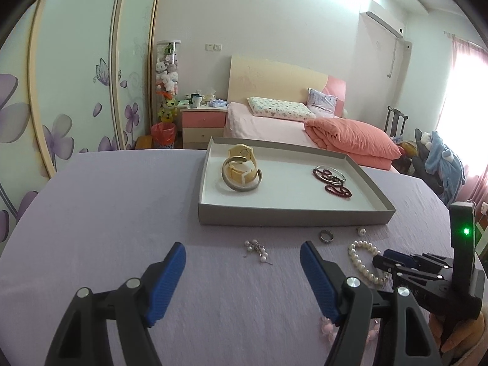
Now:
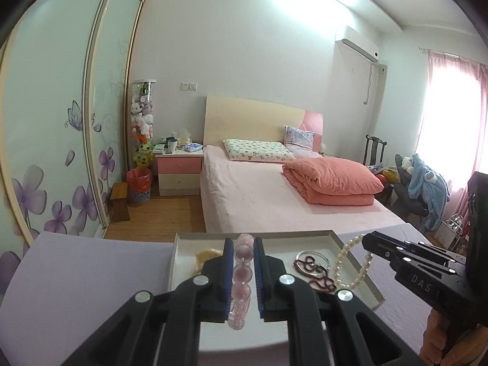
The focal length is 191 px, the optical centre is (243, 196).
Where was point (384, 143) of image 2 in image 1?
[405, 117]
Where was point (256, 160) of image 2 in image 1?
[279, 116]
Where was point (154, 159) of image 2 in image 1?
[179, 113]
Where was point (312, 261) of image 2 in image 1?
[329, 173]
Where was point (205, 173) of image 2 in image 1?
[229, 126]
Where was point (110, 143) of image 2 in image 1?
[135, 99]
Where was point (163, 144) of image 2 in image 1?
[187, 100]
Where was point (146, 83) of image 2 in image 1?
[170, 43]
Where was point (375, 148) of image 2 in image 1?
[396, 121]
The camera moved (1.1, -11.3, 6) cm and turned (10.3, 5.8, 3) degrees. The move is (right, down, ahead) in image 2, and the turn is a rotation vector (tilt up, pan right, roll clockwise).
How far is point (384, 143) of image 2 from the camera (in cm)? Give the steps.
In image 1: (405, 117)
Lens distortion: too large to triangulate
Depth ≈ 211.8 cm
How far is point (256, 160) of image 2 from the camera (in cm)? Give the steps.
In image 1: (279, 116)
Lens distortion: too large to triangulate
Depth ≈ 176.7 cm
